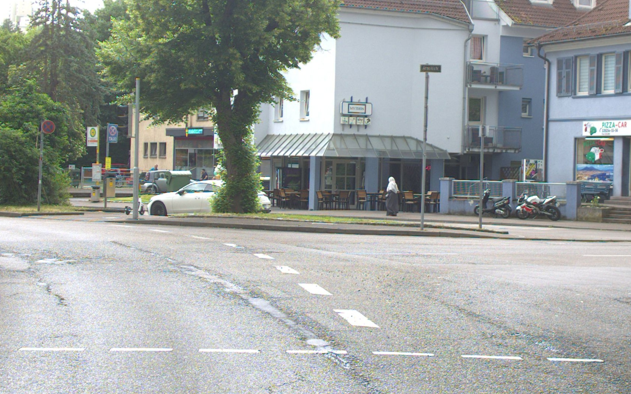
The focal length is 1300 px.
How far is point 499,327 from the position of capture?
42.5ft

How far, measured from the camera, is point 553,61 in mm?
61496

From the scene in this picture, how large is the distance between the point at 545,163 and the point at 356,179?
1076 cm

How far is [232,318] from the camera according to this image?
1277cm

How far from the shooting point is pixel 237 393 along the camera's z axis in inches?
342

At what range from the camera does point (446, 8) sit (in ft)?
191

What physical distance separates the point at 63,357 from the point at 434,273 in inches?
405

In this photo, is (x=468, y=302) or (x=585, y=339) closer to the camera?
(x=585, y=339)

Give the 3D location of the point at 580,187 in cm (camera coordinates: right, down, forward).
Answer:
(992, -34, 4845)

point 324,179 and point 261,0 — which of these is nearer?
point 261,0

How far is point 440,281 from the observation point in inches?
719

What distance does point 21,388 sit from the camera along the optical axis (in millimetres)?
8637

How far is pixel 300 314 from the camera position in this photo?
43.9 ft

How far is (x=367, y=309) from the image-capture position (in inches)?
552

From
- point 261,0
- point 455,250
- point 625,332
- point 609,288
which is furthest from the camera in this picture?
point 261,0

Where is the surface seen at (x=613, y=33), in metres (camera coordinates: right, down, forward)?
(11.72, -6.38, 50.95)

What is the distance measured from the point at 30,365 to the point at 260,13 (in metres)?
27.8

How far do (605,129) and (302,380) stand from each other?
145ft

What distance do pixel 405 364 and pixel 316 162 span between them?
53.5 meters

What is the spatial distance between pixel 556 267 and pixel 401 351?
12.4 metres

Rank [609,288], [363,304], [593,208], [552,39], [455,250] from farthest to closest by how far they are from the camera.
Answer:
[552,39] → [593,208] → [455,250] → [609,288] → [363,304]

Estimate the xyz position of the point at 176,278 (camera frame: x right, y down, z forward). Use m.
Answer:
(-1.85, 1.07, 17.31)
